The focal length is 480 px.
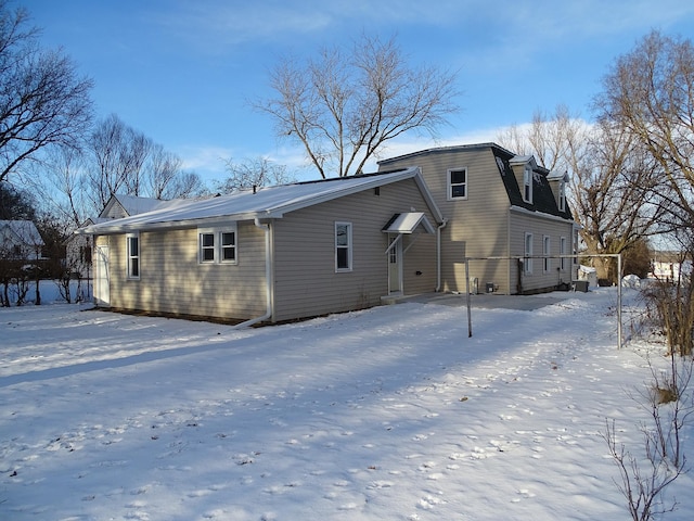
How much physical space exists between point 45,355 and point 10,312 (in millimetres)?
10258

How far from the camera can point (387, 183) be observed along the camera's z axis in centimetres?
1614

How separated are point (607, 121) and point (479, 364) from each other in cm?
2606

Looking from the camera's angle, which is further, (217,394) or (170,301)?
(170,301)

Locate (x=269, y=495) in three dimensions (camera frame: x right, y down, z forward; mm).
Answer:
(-581, 1759, 3619)

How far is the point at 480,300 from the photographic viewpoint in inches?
666

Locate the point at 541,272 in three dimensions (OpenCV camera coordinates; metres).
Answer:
(9.02, 0.58, 22.39)

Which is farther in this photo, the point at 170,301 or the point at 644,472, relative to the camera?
the point at 170,301

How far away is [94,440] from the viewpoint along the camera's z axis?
4777 millimetres

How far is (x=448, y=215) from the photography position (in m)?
20.2

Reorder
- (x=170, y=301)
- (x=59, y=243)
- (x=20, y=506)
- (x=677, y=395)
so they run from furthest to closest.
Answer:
(x=59, y=243) > (x=170, y=301) > (x=677, y=395) > (x=20, y=506)

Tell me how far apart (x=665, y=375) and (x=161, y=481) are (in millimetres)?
6969

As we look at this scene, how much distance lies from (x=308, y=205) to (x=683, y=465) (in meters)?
10.2

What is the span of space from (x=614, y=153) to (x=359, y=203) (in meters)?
26.0

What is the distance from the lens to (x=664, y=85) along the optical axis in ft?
82.0

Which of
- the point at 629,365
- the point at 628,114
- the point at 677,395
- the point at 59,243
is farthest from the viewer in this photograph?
the point at 628,114

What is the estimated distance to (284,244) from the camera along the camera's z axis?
12578 mm

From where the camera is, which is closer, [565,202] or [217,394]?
[217,394]

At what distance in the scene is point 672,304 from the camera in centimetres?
880

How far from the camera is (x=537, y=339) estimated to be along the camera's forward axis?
1049cm

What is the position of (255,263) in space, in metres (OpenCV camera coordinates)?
(-2.41, 0.07, 12.70)

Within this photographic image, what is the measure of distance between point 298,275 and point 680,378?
8.82 meters

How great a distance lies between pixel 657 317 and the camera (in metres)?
10.1
